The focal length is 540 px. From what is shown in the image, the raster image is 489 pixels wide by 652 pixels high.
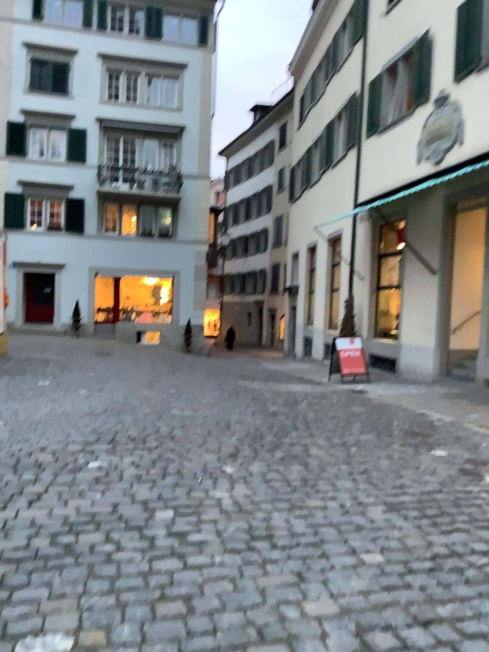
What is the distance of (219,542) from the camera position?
3.08m

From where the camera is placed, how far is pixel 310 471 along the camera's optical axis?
472cm

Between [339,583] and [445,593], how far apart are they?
0.52 metres

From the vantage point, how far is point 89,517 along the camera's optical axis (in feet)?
10.9

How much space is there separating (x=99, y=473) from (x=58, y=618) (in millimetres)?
1999

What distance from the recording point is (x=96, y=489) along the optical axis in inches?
151

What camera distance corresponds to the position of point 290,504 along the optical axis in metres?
3.82

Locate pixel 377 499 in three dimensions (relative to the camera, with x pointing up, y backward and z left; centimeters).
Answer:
(-135, -404, -100)

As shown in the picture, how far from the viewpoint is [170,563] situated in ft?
9.14

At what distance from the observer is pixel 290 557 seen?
2928 millimetres

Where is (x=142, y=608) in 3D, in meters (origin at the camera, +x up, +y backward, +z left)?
(-1.26, -2.35, 0.44)

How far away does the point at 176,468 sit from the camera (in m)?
4.48

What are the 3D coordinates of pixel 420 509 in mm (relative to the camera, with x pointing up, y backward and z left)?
(-1356, -3836, -1258)

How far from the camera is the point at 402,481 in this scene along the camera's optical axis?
453 cm
